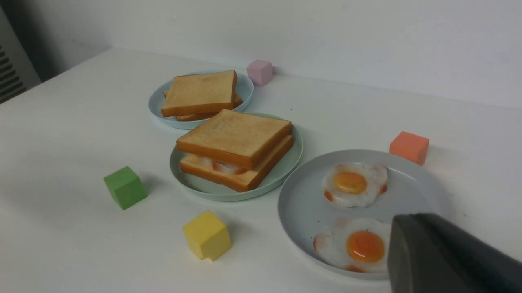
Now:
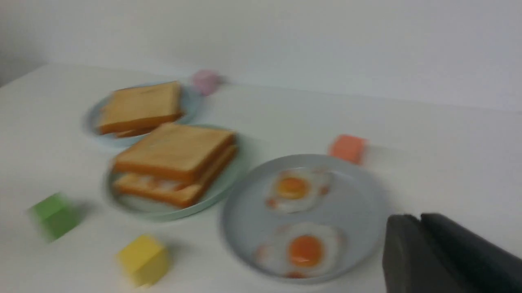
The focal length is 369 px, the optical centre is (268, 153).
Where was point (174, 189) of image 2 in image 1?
[234, 172]
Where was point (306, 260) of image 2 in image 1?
[364, 256]
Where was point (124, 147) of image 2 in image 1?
[186, 130]
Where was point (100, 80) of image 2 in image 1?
[161, 65]
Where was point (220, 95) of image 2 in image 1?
[276, 86]
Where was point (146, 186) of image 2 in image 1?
[207, 168]
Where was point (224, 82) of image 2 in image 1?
[278, 73]
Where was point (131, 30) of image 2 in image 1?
[195, 18]
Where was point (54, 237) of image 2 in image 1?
[122, 206]
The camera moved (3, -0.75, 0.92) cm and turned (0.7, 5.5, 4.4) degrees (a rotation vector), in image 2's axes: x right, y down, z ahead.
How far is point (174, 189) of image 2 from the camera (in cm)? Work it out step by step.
Match in image 1: (234, 172)
Lens distortion: small
With the camera's turn undone = (234, 172) rotated by (-0.7, -5.5, -4.4) degrees = (200, 181)
Disparity in x = 200 − 174 = 26 px
Pixels from centre = 200 − 268 = -68 px
Depth = (focal length × move right − pixels from centre × move ahead) ÷ disparity = (369 × 3 − (-68) × 0.92) ÷ 26 = (1107 − (-62.56)) ÷ 26 = 1169.56 ÷ 26 = 45.0 cm
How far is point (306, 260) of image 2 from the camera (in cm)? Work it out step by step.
Match in image 1: (364, 256)
Lens distortion: small
With the camera's turn undone = (364, 256) rotated by (-0.7, -5.5, -4.4) degrees = (335, 252)
Disparity in x = 335 − 306 = 29 px
Pixels from centre = 335 − 268 = 67 px
Depth = (focal length × move right − pixels from centre × move ahead) ÷ disparity = (369 × 3 − 67 × 0.92) ÷ 29 = (1107 − 61.64) ÷ 29 = 1045.36 ÷ 29 = 36.0 cm
